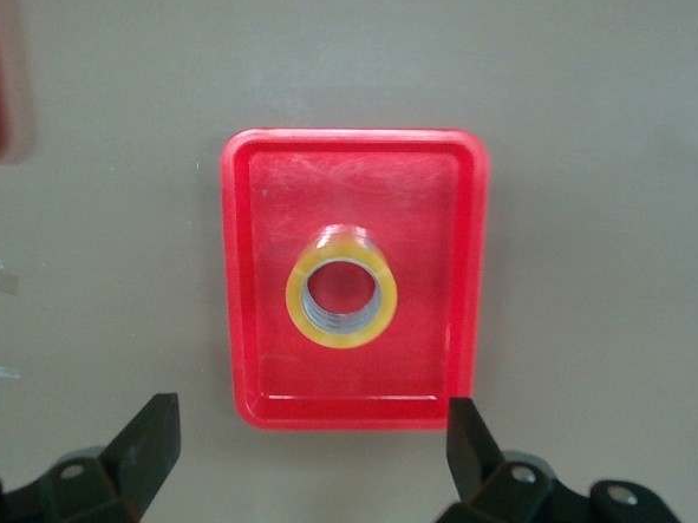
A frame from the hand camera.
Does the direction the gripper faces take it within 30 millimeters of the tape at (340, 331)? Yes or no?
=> No.
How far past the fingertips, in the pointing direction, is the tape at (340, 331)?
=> 0.301 meters.
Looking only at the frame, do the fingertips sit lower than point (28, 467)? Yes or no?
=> No.
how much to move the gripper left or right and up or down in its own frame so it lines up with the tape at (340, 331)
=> 0.006 meters to the right and 0.068 meters down.
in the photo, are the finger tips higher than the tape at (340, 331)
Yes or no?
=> No.
